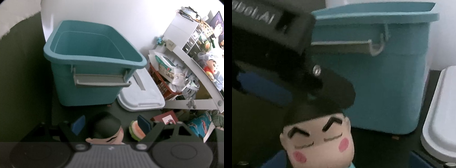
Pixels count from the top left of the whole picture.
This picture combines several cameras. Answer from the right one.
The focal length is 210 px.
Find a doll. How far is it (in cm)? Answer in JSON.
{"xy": [323, 157], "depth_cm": 15.4}
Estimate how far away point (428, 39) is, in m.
0.20
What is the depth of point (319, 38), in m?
0.22
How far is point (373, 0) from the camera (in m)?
0.48
